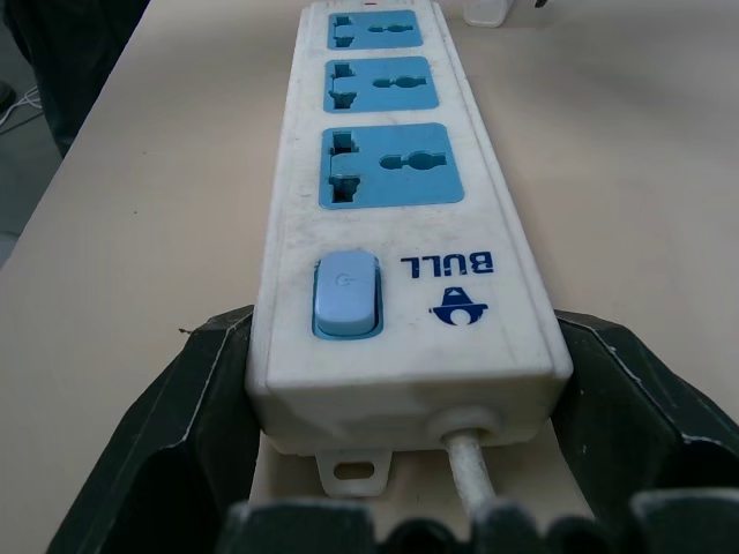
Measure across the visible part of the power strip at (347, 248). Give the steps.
Physical size ≈ 5.5 cm
Edges: (261, 280), (507, 190)
Size in pixels = √((507 - 261)² + (280 - 190)²) = 262 px
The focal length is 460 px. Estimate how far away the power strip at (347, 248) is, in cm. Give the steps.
Depth = focal length × physical size / size in pixels = 460 × 5.5 / 262 = 9.7 cm
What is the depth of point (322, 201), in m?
0.10
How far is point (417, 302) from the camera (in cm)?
8.0
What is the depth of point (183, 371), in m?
0.07
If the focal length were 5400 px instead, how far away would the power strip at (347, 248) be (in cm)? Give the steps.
Depth = focal length × physical size / size in pixels = 5400 × 5.5 / 262 = 113.4 cm
